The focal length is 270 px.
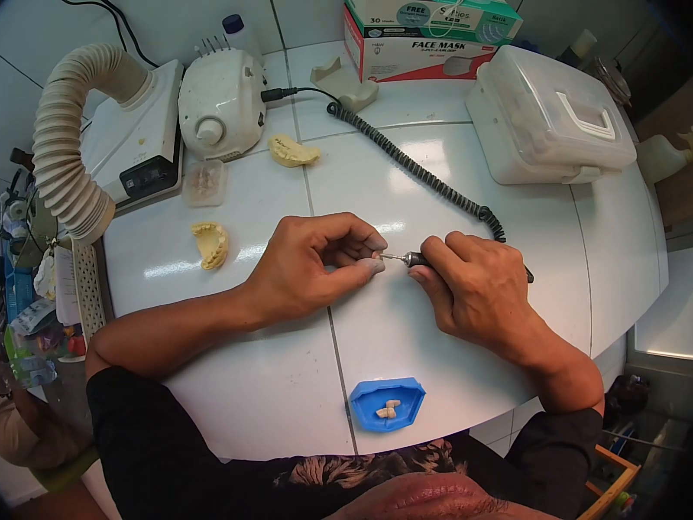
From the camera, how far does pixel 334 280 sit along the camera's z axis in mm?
231

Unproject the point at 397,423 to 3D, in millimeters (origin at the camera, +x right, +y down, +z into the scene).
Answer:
(63, 193, 269)

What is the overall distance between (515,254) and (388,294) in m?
0.143

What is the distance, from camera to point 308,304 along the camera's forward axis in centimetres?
22.3

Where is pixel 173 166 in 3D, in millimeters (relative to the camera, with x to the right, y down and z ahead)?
(-210, -113, 260)

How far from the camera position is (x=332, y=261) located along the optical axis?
27.3cm

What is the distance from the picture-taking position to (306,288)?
0.218 m

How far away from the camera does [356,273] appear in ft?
0.782

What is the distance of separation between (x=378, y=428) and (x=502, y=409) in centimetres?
17.9

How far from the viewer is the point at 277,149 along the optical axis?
0.281 m

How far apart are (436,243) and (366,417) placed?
0.208m

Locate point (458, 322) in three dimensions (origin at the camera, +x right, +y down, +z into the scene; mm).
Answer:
(105, 59, 229)

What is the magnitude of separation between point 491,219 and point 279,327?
276mm

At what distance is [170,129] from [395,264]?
322 mm

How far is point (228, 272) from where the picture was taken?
0.287 m

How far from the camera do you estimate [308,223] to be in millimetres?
214

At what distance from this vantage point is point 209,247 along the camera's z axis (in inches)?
11.03
